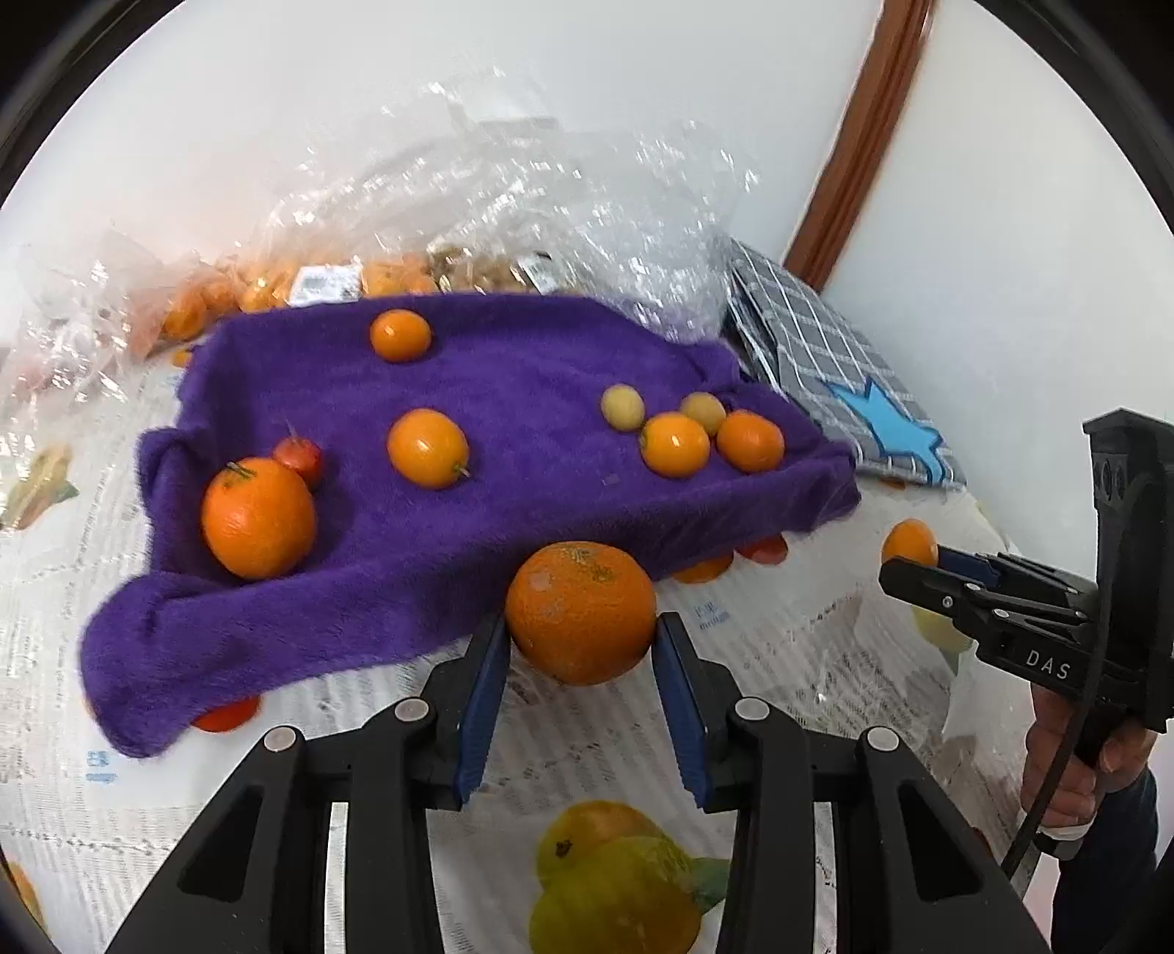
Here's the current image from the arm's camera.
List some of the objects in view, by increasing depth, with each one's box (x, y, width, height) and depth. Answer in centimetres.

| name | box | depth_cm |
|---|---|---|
| purple towel | [81, 295, 777, 462] | 11.7 |
| small beige longan | [600, 384, 45, 48] | 23.6 |
| small beige longan | [679, 392, 47, 46] | 25.2 |
| clear plastic bag | [240, 73, 516, 270] | 30.9 |
| gray checkered cloth | [723, 239, 242, 249] | 36.4 |

